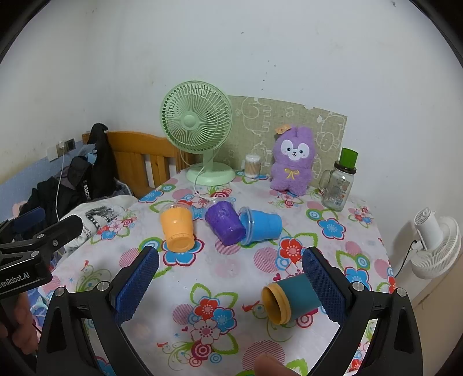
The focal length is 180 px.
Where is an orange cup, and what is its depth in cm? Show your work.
Pixel: (176, 216)
Edge pixels: (162, 228), (193, 226)
Size in pixels = sqrt((193 - 162)^2 + (228 - 226)^2) = 31 px
Actual size: about 6.0 cm
Depth = focal length * actual size / size in pixels = 180 * 6.0 / 31 = 34.8 cm
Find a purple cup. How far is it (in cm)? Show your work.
Pixel: (220, 216)
Edge pixels: (211, 228), (237, 214)
Size in pixels = sqrt((237 - 211)^2 + (228 - 214)^2) = 30 px
Actual size: about 5.8 cm
Depth = focal length * actual size / size in pixels = 180 * 5.8 / 30 = 34.8 cm
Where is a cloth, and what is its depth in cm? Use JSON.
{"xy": [211, 285], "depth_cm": 27.4}
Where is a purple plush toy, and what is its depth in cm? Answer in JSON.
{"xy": [295, 148], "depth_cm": 50.9}
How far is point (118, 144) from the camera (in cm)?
81.3
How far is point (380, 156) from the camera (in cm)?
46.0
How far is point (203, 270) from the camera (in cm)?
30.0
